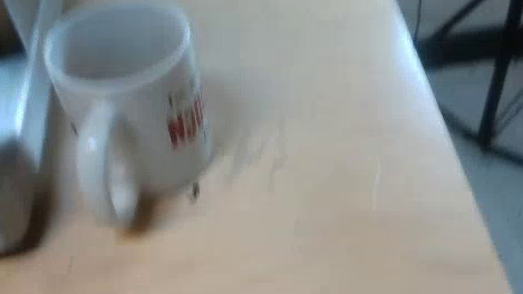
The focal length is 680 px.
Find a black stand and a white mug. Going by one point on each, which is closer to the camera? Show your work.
Black stand: pixel (453, 48), depth ≈ 165.1 cm
White mug: pixel (118, 56), depth ≈ 43.1 cm
Depths: 43.1 < 165.1
Closer to the camera: white mug
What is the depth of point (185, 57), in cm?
37.5
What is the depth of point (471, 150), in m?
1.518
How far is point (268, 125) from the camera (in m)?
0.463
